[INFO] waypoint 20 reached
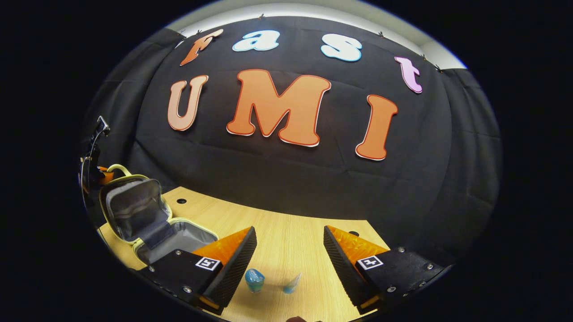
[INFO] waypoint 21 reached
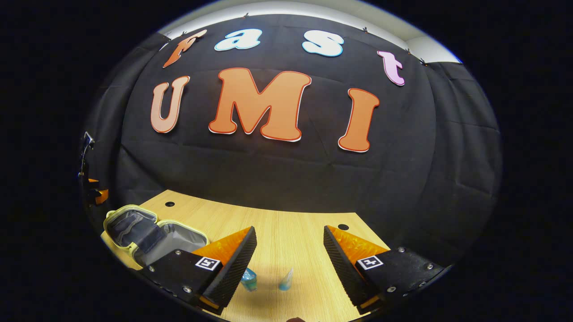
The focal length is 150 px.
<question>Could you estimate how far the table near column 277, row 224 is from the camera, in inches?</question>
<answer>22.2</answer>
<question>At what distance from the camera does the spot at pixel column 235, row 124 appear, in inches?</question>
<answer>19.6</answer>
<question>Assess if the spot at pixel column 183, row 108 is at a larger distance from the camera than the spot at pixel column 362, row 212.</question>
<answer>No.</answer>
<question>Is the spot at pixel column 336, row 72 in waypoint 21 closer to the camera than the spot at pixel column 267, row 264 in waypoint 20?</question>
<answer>No.</answer>
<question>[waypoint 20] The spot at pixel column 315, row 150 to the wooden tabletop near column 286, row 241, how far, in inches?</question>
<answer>16.2</answer>
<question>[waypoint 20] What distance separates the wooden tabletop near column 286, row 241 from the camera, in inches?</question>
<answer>18.6</answer>
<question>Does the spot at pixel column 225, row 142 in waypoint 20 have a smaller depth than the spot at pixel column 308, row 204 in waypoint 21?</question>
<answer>Yes.</answer>
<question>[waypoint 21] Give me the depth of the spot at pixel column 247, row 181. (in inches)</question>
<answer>23.4</answer>
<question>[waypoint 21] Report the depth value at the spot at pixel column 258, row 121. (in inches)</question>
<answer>19.7</answer>
